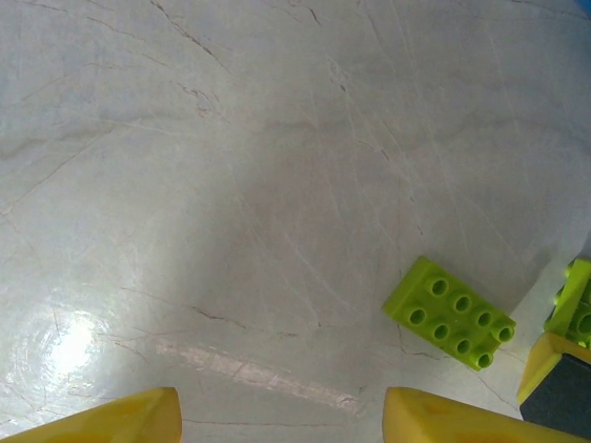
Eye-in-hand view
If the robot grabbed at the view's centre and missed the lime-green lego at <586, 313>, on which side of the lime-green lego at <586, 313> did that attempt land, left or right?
left
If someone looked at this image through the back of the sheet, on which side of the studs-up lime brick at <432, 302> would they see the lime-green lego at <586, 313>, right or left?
left
